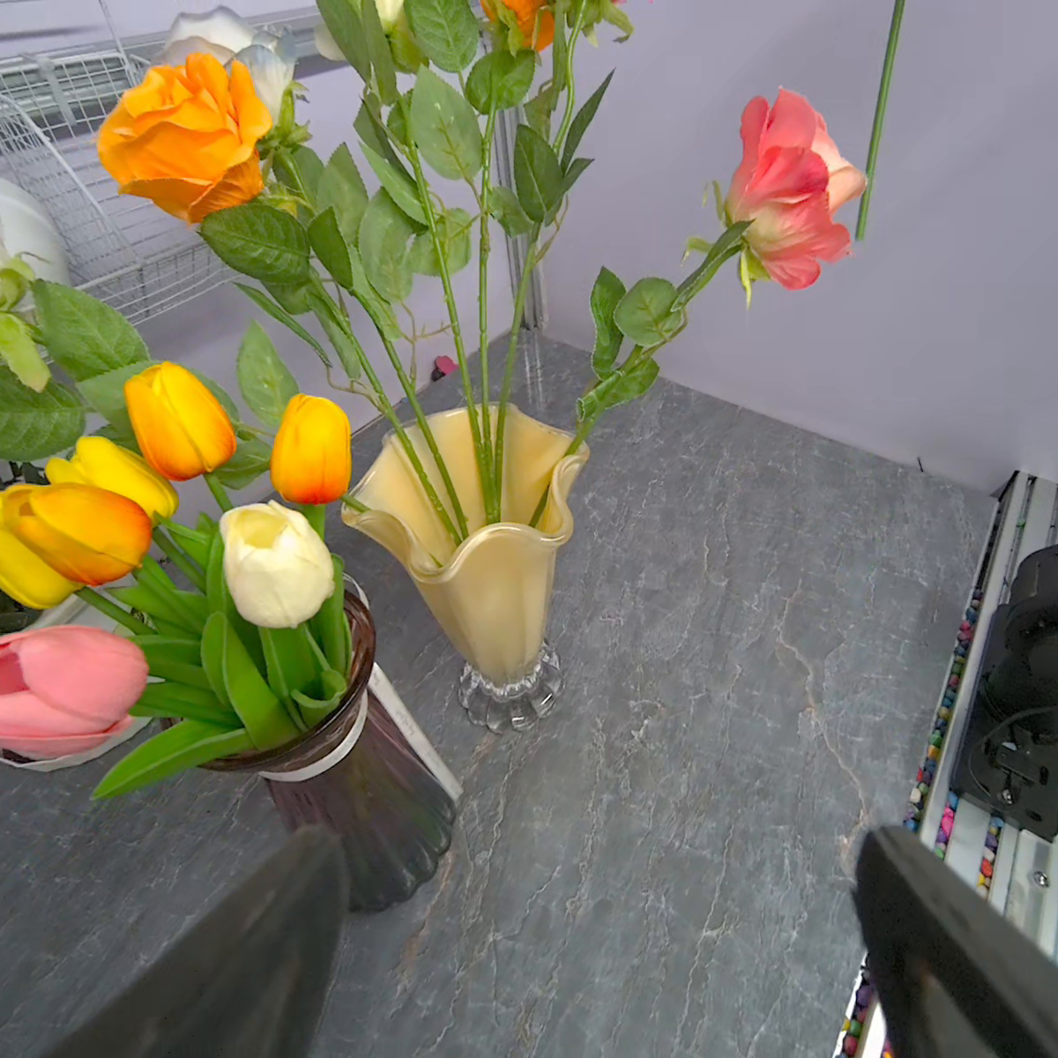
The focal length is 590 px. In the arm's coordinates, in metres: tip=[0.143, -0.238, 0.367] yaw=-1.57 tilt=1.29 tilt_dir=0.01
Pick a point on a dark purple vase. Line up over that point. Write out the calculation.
Dark purple vase: pixel (366, 789)
Going straight down, the gripper lands: below the picture
Error right in the picture ≈ -0.131 m
Error up in the picture ≈ 0.113 m
Picture right, in the arm's axes = (cos(yaw), sin(yaw)) = (cos(-1.57), sin(-1.57)) = (0.001, -1.000)
Picture up, in the arm's axes = (-sin(yaw), cos(yaw)) = (1.000, 0.001)
Move = error right × picture right + error up × picture up = -0.131 × (0.001, -1.000) + 0.113 × (1.000, 0.001) = (0.113, 0.131) m
New position = tip + move = (0.143, -0.238) + (0.113, 0.131) = (0.256, -0.107) m
Length of the move = √(0.113² + 0.131²) = 0.173 m
Already lined up (within 0.02 m)? 0.173 ≥ 0.02, so no
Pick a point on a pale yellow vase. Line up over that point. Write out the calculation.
Pale yellow vase: pixel (485, 566)
Going straight down, the gripper lands: below the picture
Error right in the picture ≈ -0.062 m
Error up in the picture ≈ 0.195 m
Picture right, in the arm's axes = (cos(yaw), sin(yaw)) = (cos(-1.57), sin(-1.57)) = (0.001, -1.000)
Picture up, in the arm's axes = (-sin(yaw), cos(yaw)) = (1.000, 0.001)
Move = error right × picture right + error up × picture up = -0.062 × (0.001, -1.000) + 0.195 × (1.000, 0.001) = (0.195, 0.062) m
New position = tip + move = (0.143, -0.238) + (0.195, 0.062) = (0.338, -0.176) m
Length of the move = √(0.195² + 0.062²) = 0.205 m
Already lined up (within 0.02 m)? 0.205 ≥ 0.02, so no
